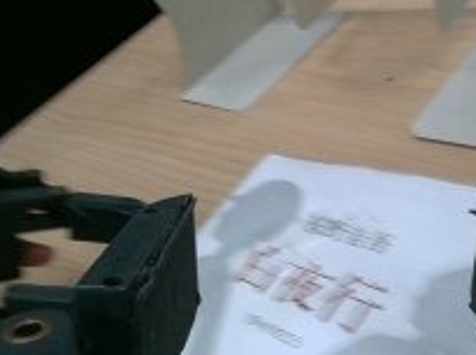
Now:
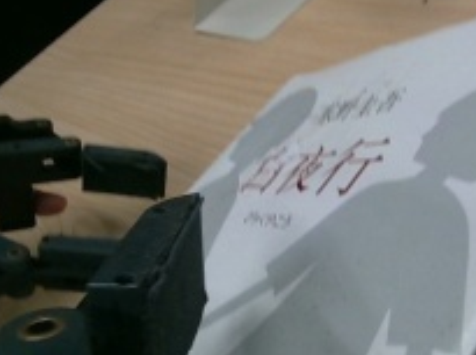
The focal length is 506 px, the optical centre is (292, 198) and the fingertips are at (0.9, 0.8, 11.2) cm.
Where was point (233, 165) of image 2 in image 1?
[220, 246]
